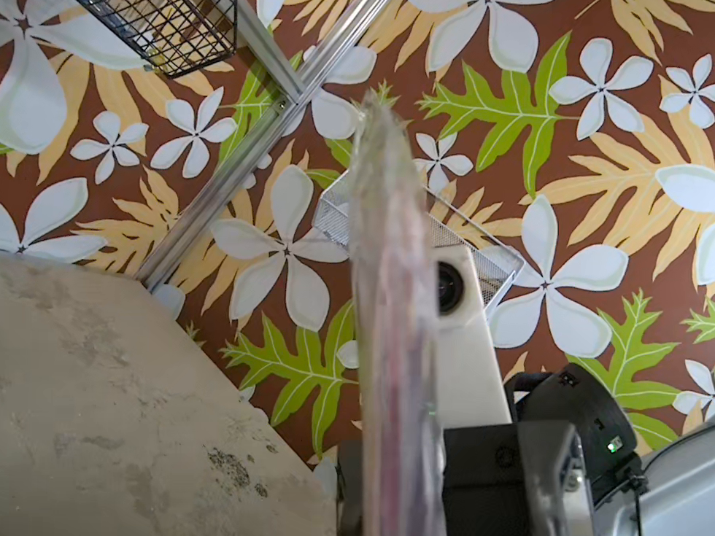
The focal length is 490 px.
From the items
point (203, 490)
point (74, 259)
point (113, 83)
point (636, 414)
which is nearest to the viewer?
point (203, 490)

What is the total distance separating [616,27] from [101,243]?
0.833 m

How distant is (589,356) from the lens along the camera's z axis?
68.1 centimetres

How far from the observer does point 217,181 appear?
0.862 meters

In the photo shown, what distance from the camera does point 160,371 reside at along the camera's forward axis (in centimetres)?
62.8

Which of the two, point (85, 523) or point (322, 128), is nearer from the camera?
point (85, 523)

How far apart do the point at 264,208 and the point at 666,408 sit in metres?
0.689

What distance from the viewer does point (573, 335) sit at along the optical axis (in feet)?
2.266

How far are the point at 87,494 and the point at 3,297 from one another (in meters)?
0.241

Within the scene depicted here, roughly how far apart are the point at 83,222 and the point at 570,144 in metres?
0.708

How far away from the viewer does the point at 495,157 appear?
29.79 inches

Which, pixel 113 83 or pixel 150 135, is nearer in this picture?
pixel 113 83

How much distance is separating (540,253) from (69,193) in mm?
647

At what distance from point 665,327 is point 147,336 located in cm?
71.6

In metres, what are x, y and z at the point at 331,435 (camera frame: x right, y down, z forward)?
(-0.038, 0.251, 0.775)

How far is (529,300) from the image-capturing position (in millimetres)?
714

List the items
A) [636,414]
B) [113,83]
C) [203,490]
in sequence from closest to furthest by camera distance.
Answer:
[203,490], [113,83], [636,414]

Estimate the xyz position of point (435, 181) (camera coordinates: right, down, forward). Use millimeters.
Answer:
(127, -127, 779)

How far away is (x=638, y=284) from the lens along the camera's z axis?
2.211ft

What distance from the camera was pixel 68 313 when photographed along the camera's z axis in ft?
1.940

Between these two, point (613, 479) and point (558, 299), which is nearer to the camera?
point (613, 479)

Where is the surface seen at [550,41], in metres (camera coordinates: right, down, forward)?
(0.304, -0.329, 0.758)

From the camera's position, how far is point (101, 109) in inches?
24.56
